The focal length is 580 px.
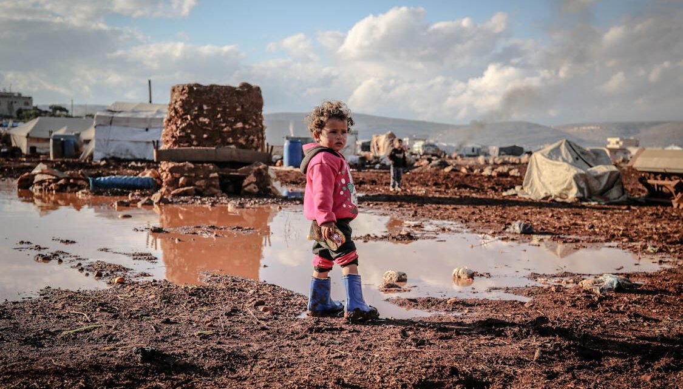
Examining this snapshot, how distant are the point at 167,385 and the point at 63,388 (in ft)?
1.52

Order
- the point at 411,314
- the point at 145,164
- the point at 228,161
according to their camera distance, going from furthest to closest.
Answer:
the point at 145,164 → the point at 228,161 → the point at 411,314

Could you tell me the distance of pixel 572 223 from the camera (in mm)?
10312

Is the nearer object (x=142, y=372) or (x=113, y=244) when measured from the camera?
(x=142, y=372)

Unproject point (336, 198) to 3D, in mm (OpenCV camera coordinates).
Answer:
(-36, 32, 4285)

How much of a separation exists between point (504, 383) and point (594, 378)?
522 millimetres

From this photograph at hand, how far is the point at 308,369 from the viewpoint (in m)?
3.05

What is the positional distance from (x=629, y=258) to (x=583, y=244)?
97cm

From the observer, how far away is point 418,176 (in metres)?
23.8

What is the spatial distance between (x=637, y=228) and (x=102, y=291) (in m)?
8.74

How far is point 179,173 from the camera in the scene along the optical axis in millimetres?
13969

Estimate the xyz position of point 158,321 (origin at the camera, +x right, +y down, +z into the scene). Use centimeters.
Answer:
(-123, 86, 388)

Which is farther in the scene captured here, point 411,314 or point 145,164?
point 145,164

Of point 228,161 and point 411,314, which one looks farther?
point 228,161

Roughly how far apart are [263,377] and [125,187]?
13.2m

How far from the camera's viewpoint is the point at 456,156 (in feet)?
192

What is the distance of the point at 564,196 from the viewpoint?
15172mm

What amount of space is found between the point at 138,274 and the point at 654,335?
4.38 metres

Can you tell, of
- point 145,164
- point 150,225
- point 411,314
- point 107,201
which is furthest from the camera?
point 145,164

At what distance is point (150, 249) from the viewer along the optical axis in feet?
22.7

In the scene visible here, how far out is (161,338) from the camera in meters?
3.52

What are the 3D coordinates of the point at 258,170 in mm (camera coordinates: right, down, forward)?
(-2074, -610, 14477)

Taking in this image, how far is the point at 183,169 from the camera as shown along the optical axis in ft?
45.7
